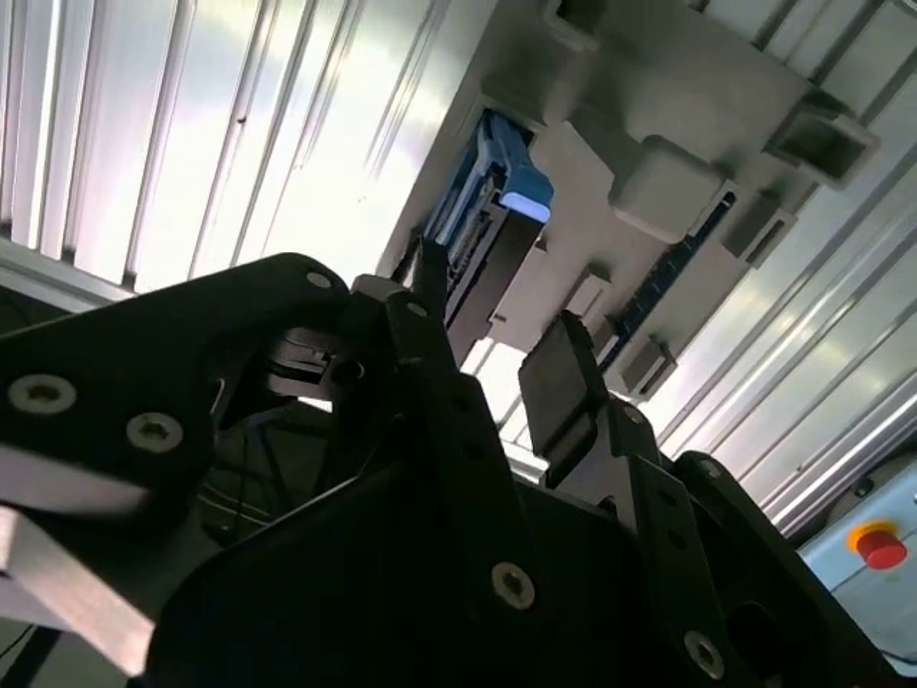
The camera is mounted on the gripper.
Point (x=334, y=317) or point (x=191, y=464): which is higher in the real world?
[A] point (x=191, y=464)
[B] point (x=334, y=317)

A

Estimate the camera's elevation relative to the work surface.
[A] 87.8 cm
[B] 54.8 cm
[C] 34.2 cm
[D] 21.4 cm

C

